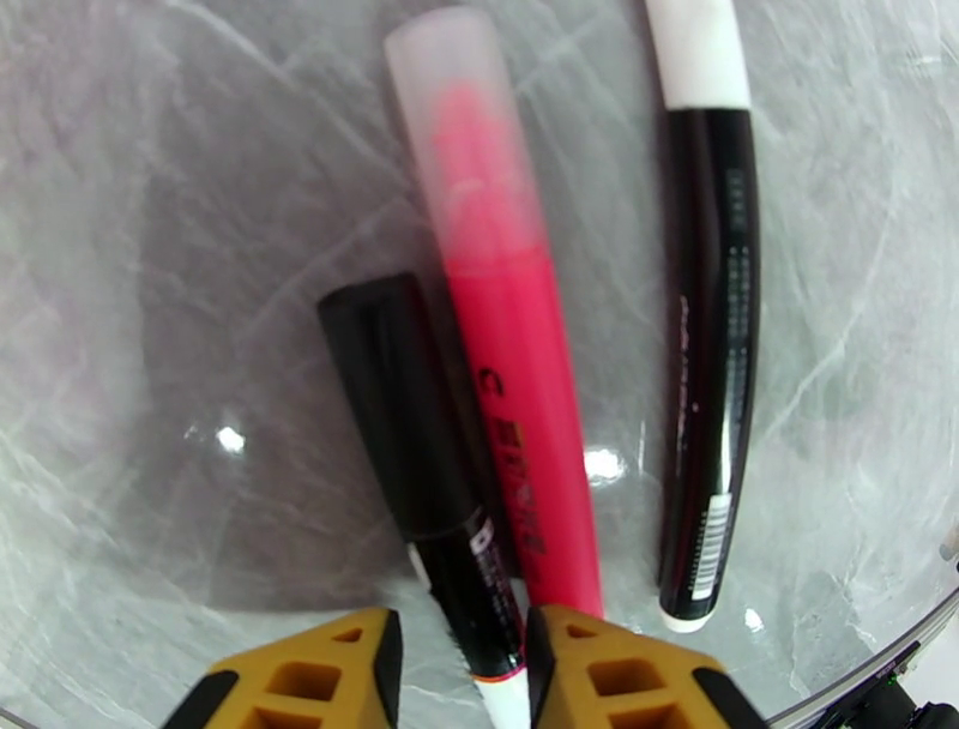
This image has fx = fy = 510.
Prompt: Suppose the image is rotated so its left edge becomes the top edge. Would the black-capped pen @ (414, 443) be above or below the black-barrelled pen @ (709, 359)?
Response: above

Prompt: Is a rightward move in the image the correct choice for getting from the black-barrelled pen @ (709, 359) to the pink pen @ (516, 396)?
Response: no

